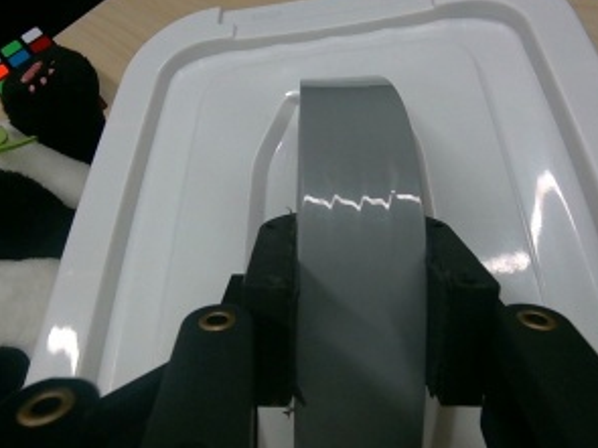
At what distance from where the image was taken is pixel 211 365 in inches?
2.43

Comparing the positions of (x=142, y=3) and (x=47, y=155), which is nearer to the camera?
(x=47, y=155)

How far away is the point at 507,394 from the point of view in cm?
6.7

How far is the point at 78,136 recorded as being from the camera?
238 millimetres

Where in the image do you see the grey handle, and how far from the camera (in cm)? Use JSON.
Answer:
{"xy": [349, 181], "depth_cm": 9.5}

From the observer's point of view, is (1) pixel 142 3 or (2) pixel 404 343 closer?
(2) pixel 404 343

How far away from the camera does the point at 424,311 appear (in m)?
0.09

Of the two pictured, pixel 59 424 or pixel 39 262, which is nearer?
pixel 59 424

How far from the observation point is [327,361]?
8.5 centimetres

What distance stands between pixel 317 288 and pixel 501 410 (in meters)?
0.04

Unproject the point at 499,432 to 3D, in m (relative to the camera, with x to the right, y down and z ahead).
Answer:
(0.032, 0.033, 0.069)

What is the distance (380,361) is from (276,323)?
23mm

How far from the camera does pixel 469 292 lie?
2.89 inches

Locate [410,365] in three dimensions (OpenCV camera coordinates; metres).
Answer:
(0.022, 0.027, 0.085)

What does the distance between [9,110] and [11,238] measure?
0.07m

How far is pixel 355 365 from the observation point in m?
0.09

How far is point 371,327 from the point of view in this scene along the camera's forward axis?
8.6cm

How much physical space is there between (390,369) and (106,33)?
17.79 inches
